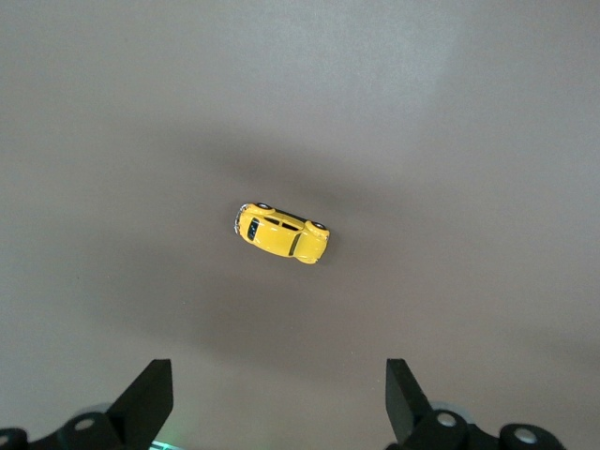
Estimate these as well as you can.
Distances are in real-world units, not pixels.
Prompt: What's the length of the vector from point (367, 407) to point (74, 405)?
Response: I'd say 44.6 cm.

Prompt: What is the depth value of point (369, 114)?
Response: It's about 38.6 cm away.

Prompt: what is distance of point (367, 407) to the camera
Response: Around 52.5 cm.

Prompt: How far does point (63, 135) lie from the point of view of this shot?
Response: I'd estimate 41.0 cm.

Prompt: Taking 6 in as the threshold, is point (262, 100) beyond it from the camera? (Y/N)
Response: Y

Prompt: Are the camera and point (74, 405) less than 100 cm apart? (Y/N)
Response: Y

